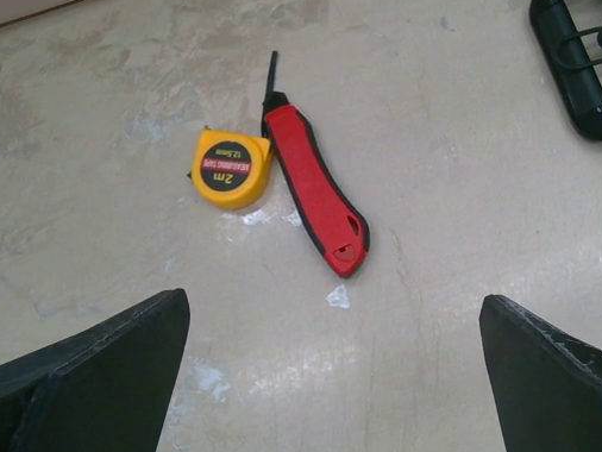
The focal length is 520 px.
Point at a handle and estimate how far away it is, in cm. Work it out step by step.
Location: (336, 226)
Endpoints: (295, 202), (333, 180)
Size in pixels = √((333 − 295)² + (202 − 180)²) = 44 px
Real size ≈ 3.2 cm
Distance = focal length × real size / size in pixels = 520 × 3.2 / 44 = 37.8 cm
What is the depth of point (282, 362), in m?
0.366
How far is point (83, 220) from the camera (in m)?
0.412
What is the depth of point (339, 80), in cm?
41.5
